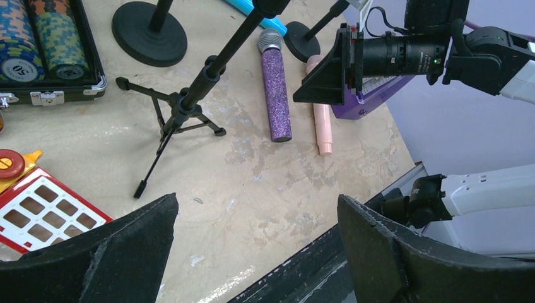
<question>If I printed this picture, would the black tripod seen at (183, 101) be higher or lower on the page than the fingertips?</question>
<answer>higher</answer>
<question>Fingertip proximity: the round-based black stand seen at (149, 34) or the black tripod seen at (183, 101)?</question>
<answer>black tripod</answer>
